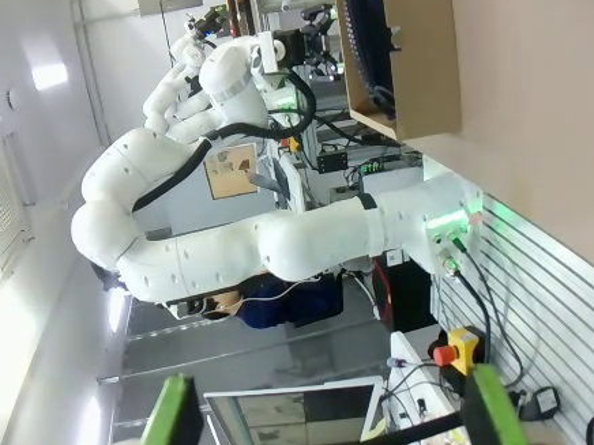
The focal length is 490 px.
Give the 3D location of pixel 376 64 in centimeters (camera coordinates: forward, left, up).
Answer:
(59.3, -10.0, 20.1)

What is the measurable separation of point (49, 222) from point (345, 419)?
336.4 cm

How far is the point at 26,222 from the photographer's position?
3.085 m

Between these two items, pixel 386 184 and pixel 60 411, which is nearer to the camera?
pixel 386 184

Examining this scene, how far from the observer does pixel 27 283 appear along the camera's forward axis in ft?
9.917

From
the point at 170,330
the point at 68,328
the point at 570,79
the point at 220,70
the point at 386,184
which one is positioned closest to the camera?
the point at 570,79

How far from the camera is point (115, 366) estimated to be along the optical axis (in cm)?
404.6

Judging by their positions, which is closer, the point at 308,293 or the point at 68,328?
the point at 308,293

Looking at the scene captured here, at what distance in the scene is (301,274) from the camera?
0.828 m

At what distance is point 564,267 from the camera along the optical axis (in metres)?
0.619

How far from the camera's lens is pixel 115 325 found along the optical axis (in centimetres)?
436.4

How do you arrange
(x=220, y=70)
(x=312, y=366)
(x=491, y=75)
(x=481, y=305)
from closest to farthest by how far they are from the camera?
(x=491, y=75)
(x=481, y=305)
(x=220, y=70)
(x=312, y=366)

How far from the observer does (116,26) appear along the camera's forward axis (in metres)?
5.616

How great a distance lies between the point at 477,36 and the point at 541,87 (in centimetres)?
11.8

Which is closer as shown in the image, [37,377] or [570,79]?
[570,79]

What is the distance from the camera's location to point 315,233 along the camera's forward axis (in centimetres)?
81.6

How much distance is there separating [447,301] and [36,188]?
3.407m

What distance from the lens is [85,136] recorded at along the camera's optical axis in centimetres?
499.0

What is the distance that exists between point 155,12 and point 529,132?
6.199m

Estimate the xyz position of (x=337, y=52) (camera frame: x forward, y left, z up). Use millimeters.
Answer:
(916, -77, 333)

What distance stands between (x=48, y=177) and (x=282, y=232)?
365.6 cm

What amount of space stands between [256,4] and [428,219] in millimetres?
1628

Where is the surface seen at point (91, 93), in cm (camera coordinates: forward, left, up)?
(554.9, 252.0, 161.9)
